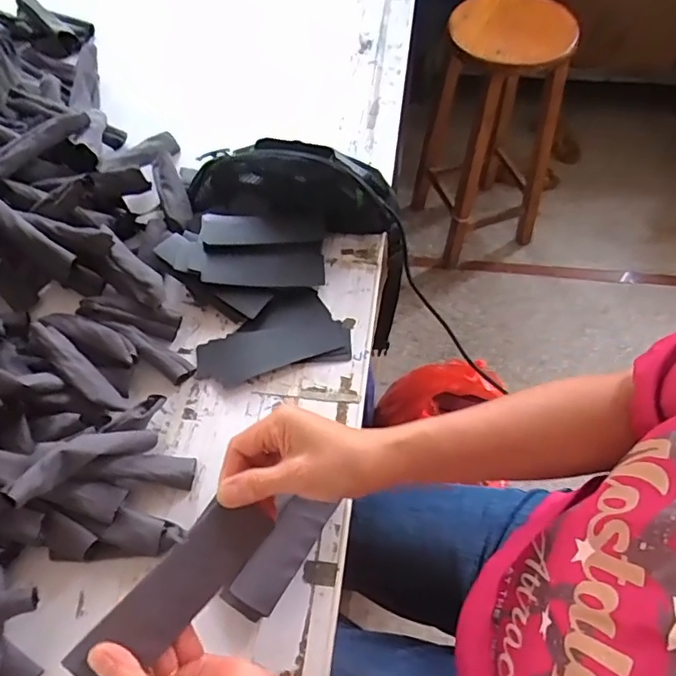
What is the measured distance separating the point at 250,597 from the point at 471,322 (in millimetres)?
1204

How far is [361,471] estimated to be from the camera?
38.0 cm

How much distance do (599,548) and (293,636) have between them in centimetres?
30.6

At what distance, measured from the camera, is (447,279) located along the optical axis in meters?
1.64

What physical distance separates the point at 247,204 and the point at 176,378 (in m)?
0.26

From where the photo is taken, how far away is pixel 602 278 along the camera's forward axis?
1.65 meters

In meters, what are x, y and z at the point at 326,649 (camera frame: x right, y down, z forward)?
(-0.011, 0.287, 0.479)

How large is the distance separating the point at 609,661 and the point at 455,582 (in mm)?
331

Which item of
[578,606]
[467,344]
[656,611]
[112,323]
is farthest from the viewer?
[467,344]

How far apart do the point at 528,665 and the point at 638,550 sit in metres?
0.11

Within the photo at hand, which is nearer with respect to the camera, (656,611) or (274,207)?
(656,611)

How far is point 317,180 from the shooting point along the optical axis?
68.4cm

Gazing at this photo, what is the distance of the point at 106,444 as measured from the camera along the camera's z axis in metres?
0.54

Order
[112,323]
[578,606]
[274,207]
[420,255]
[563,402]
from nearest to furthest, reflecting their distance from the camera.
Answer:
[578,606]
[563,402]
[112,323]
[274,207]
[420,255]

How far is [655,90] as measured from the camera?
1.91 metres

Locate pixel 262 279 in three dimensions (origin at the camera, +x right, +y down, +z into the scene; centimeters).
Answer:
(-9.3, -7.1, 67.3)

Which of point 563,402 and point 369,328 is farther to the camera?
point 369,328

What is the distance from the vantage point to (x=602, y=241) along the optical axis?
1.73m

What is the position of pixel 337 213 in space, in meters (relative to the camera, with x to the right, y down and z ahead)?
(0.000, -0.160, 0.710)

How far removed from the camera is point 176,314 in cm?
68.8

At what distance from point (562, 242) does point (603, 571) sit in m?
1.60

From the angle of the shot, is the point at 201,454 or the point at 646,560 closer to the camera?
the point at 646,560

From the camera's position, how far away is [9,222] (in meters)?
0.66
